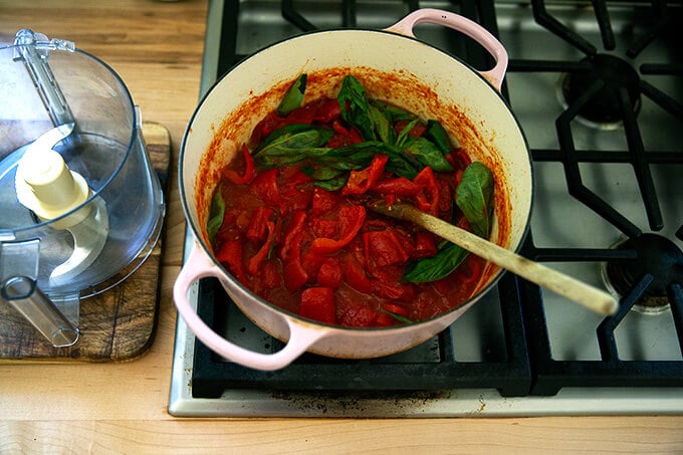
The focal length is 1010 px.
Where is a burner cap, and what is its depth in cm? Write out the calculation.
Position in the image: (608, 93)
Edges: (561, 90), (638, 86)
Apparent size = sqrt((638 - 561)**2 + (90 - 86)**2) = 77 px
True size ~ 7.3 cm
Depth = focal length * true size / apparent size = 1010 * 7.3 / 77 = 95.8 cm
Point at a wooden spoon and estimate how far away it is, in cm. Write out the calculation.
Position in the image: (505, 257)
Edges: (373, 203), (616, 309)
Apparent size = sqrt((616 - 373)**2 + (309 - 203)**2) = 265 px
True size ~ 19.0 cm
Depth = focal length * true size / apparent size = 1010 * 19.0 / 265 = 72.4 cm
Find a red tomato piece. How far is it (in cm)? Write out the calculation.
Position in the image: (347, 230)
Edges: (318, 253), (365, 208)
Apparent size = sqrt((365 - 318)**2 + (253 - 208)**2) = 65 px
True size ~ 5.5 cm
Depth = focal length * true size / apparent size = 1010 * 5.5 / 65 = 85.5 cm
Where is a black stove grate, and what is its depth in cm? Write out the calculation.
Position in the image: (367, 371)
Edges: (195, 359), (526, 362)
Apparent size = sqrt((526 - 195)**2 + (362 - 359)**2) = 331 px
True size ~ 27.1 cm
Depth = focal length * true size / apparent size = 1010 * 27.1 / 331 = 82.7 cm
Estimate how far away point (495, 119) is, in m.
0.861
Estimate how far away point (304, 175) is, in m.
0.896
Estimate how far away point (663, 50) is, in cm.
103.5
